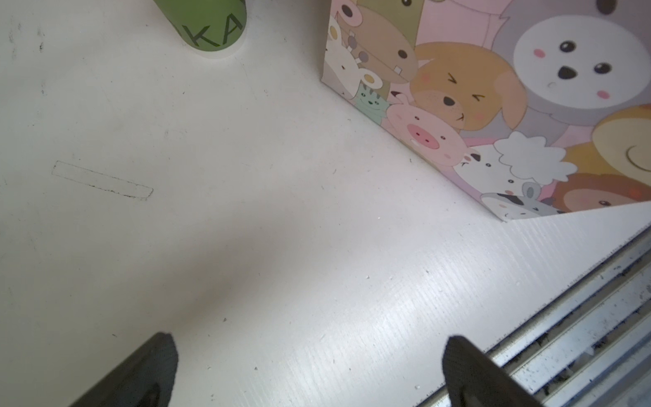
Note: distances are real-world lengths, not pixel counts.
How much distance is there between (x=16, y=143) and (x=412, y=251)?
1.196ft

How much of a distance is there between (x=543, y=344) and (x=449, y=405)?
9.7cm

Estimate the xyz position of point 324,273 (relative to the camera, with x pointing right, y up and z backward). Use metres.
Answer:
(-0.001, -0.056, -0.241)

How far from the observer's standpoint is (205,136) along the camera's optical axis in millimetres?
246

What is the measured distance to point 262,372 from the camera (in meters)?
0.226

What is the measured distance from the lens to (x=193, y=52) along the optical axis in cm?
25.5

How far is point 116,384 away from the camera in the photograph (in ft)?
0.224

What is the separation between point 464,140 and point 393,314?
0.468 ft

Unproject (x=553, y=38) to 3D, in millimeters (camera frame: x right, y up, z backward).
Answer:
(94, 64, -117)

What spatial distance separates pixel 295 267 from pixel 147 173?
154mm

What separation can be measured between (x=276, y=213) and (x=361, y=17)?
0.152 meters

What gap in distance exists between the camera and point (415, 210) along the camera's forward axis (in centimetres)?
25.5

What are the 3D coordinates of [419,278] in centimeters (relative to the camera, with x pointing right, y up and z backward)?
(8.1, -6.1, -24.7)

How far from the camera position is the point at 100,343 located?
0.714 feet

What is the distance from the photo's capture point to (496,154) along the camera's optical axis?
0.632 ft

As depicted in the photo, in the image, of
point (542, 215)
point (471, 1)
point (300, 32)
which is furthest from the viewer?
point (300, 32)

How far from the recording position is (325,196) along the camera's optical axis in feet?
0.817

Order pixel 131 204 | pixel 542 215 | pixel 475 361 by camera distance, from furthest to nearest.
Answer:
pixel 131 204, pixel 542 215, pixel 475 361

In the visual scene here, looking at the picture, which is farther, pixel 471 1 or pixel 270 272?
pixel 270 272

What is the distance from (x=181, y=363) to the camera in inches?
8.72

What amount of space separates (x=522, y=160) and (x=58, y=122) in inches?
14.74

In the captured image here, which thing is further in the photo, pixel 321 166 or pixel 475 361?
pixel 321 166

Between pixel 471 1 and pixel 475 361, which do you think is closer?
pixel 475 361
